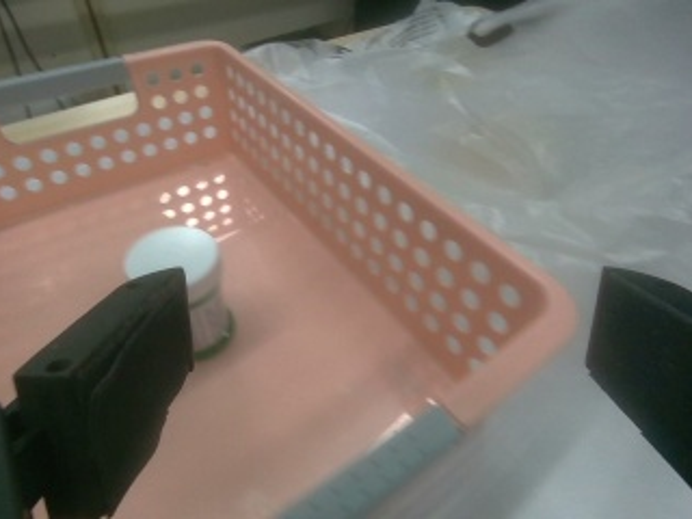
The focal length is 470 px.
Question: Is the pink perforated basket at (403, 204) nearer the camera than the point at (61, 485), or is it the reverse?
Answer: The point at (61, 485).

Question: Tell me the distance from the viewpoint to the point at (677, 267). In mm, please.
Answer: ~292 millimeters.

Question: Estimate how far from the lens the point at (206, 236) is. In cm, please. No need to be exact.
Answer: ~22 centimeters.

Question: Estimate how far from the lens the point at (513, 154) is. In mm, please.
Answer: ~369 millimeters.

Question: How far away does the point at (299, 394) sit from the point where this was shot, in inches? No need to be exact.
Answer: ~9 inches.

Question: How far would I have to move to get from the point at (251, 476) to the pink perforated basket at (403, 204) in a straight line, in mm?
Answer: ~136 millimeters.

